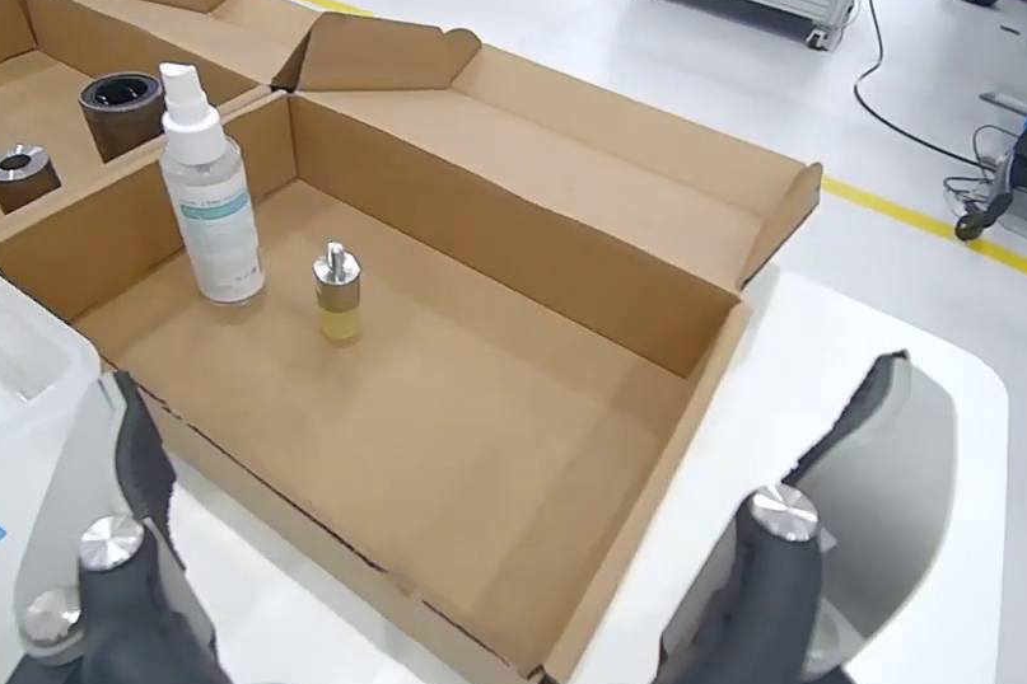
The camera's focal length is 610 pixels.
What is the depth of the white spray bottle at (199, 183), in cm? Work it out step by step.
Real size: about 3.9 cm
Edge pixels: (169, 193), (243, 170)
Apparent size = sqrt((243 - 169)^2 + (193 - 170)^2) = 77 px
Distance = focal length * real size / apparent size = 610 * 3.9 / 77 = 30.9 cm
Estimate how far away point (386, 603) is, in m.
0.248
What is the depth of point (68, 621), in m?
0.078
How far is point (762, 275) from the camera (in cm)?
45.2
